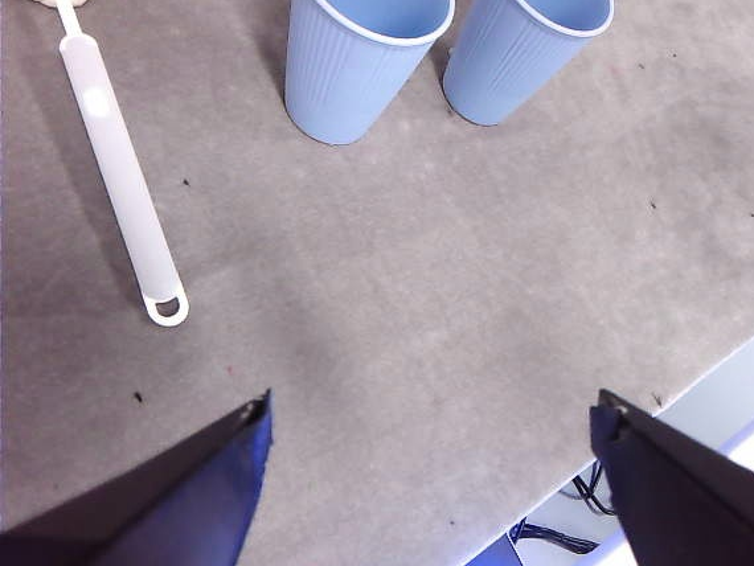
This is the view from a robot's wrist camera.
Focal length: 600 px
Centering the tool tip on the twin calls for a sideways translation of 4.1 centimetres left.
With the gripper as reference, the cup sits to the right.
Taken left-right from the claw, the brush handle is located 16.0 centimetres left.
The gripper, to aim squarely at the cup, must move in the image up.
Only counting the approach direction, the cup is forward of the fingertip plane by 26.8 centimetres.
